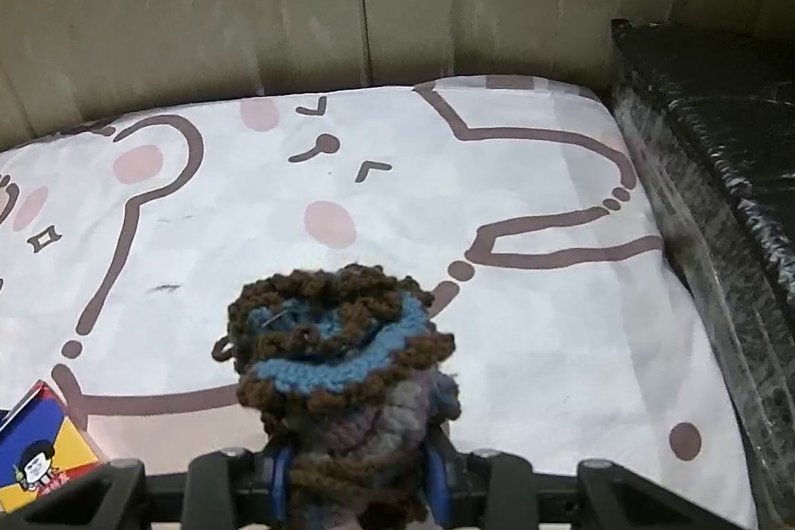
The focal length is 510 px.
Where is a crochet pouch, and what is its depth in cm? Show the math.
Location: (340, 351)
Endpoints: (325, 270), (353, 519)
Size in the image = √((353 - 325)² + (519 - 270)²) = 251 px
Actual size ≈ 6.4 cm
Distance = focal length · actual size / size in the image = 510 · 6.4 / 251 = 13.0 cm
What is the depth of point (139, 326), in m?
0.269
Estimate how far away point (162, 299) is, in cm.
27.8
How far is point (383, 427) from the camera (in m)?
0.114
